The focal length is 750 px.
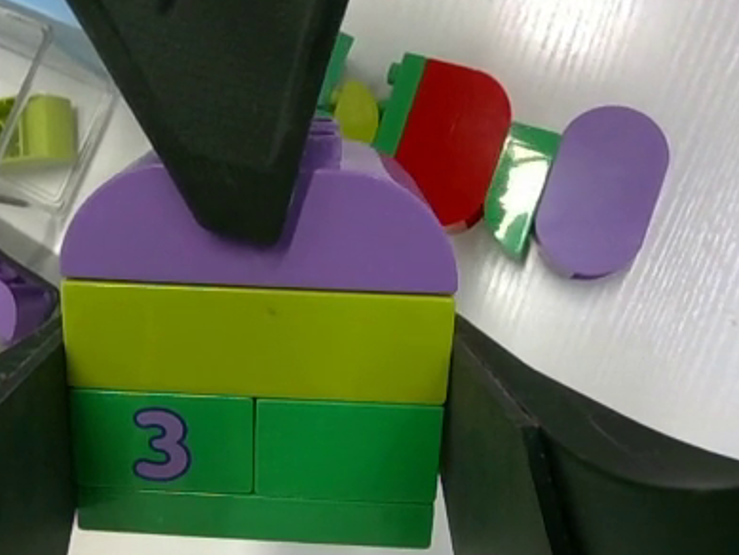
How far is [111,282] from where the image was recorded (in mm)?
114

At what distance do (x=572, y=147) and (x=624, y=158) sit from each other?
0.018 metres

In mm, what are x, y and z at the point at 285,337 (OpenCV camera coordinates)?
(-13, 9, 118)

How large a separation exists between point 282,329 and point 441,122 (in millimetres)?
189

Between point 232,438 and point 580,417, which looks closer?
point 580,417

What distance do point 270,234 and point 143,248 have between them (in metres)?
0.021

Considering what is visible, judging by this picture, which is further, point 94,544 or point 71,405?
point 94,544

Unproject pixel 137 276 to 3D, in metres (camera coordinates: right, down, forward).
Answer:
(-0.036, 0.000, 0.114)

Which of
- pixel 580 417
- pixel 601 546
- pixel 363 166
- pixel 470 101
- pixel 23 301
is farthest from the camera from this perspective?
pixel 23 301

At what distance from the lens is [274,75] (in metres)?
0.094

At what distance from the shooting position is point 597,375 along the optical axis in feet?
0.995

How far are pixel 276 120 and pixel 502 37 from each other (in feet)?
0.802

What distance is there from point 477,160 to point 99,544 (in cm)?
23.9

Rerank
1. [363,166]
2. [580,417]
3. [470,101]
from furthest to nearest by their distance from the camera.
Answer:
1. [470,101]
2. [363,166]
3. [580,417]

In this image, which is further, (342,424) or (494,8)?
(494,8)

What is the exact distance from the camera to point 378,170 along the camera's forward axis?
116mm

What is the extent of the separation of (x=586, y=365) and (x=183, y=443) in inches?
8.43

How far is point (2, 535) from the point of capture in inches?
3.76

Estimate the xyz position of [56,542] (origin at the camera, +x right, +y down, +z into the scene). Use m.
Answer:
(-0.051, 0.043, 0.118)

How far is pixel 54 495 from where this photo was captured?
0.116 meters

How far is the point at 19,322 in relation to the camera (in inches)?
12.30

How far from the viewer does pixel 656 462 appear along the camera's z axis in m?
0.077

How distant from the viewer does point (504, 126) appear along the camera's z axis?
0.284 metres
